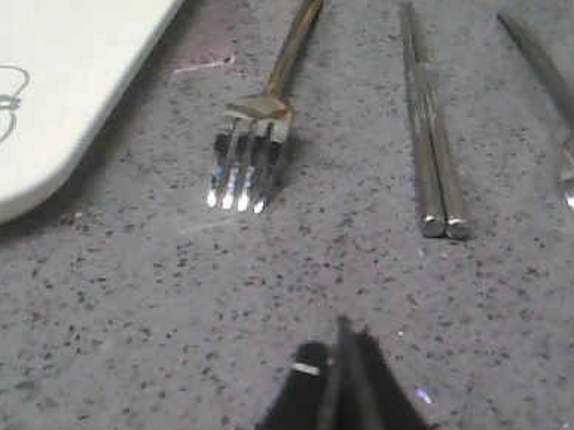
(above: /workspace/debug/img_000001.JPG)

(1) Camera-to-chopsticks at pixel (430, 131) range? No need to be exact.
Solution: About 10 inches
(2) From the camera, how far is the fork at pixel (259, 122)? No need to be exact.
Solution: About 9 inches
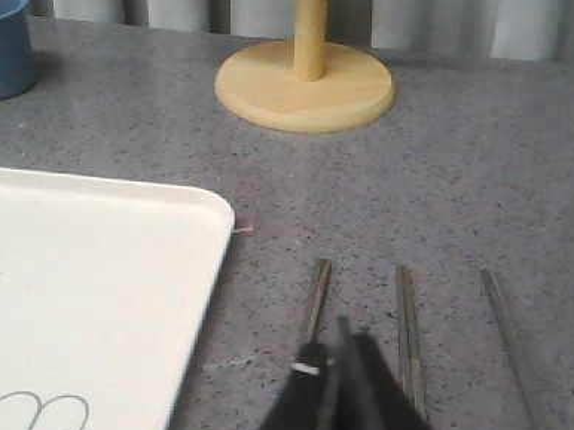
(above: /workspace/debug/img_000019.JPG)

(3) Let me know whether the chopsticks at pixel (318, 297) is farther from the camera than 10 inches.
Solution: Yes
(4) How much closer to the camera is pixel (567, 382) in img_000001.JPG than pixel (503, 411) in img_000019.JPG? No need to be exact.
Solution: 7 inches
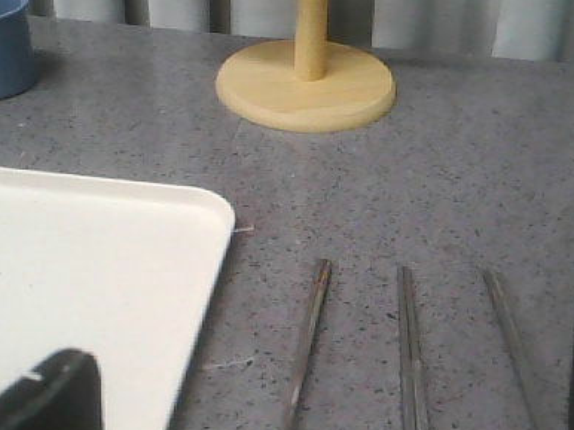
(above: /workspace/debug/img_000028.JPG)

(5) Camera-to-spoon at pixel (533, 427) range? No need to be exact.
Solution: About 13 inches
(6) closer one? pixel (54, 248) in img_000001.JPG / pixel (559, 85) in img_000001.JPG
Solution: Pixel (54, 248) in img_000001.JPG
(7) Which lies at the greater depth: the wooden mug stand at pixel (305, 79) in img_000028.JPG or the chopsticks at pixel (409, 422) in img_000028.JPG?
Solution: The wooden mug stand
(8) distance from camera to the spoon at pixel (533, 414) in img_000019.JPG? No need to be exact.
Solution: About 14 inches
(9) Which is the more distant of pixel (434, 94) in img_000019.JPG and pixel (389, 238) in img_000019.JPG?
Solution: Pixel (434, 94) in img_000019.JPG
